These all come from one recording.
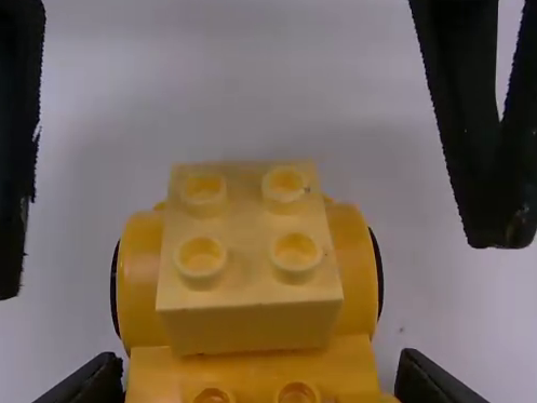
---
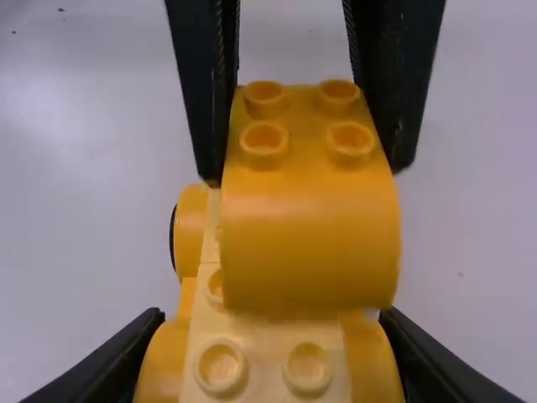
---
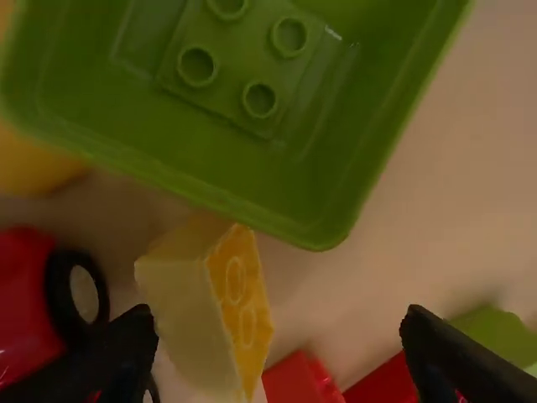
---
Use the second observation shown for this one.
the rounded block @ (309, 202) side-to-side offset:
Right 6 millimetres
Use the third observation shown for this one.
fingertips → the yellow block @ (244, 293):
16 millimetres
